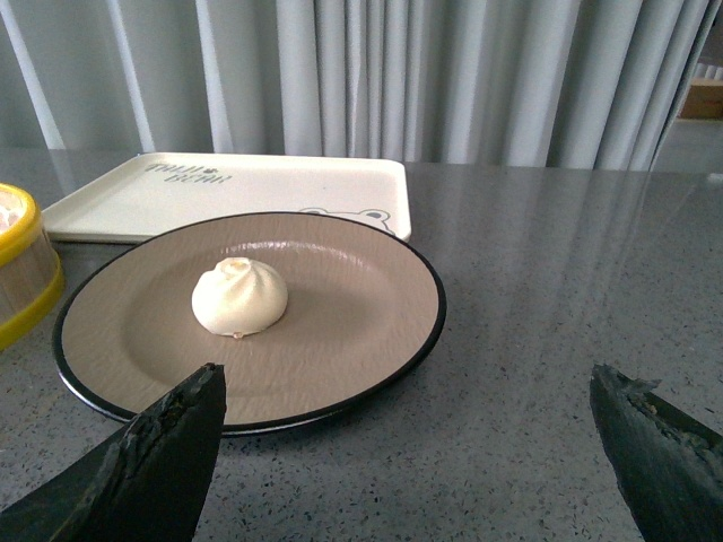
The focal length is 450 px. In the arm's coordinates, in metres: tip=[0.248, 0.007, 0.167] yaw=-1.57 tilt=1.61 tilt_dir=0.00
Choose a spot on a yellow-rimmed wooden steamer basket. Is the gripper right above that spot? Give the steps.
Yellow-rimmed wooden steamer basket: at (31, 273)
Going straight down, the gripper lands: below the image
Offset right in the image ≈ -0.245 m
Offset up in the image ≈ 0.203 m
Image right, in the arm's axes = (cos(yaw), sin(yaw)) = (cos(-1.57), sin(-1.57)) = (0.001, -1.000)
Image up, in the arm's axes = (-sin(yaw), cos(yaw)) = (1.000, 0.001)
Move = offset right × image right + offset up × image up = -0.245 × (0.001, -1.000) + 0.203 × (1.000, 0.001) = (0.203, 0.245) m
Target = tip + move = (0.248, 0.007) + (0.203, 0.245) = (0.451, 0.252) m
Length of the move = √(0.203² + 0.245²) = 0.318 m
Lined up (within 0.02 m)? 0.318 ≥ 0.02, so no
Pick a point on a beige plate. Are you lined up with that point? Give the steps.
Beige plate: at (363, 318)
Going straight down, the gripper lands: below the image
Offset right in the image ≈ -0.009 m
Offset up in the image ≈ 0.167 m
Image right, in the arm's axes = (cos(yaw), sin(yaw)) = (cos(-1.57), sin(-1.57)) = (0.001, -1.000)
Image up, in the arm's axes = (-sin(yaw), cos(yaw)) = (1.000, 0.001)
Move = offset right × image right + offset up × image up = -0.009 × (0.001, -1.000) + 0.167 × (1.000, 0.001) = (0.167, 0.009) m
Target = tip + move = (0.248, 0.007) + (0.167, 0.009) = (0.415, 0.016) m
Length of the move = √(0.167² + 0.009²) = 0.167 m
Lined up (within 0.02 m)? 0.167 ≥ 0.02, so no
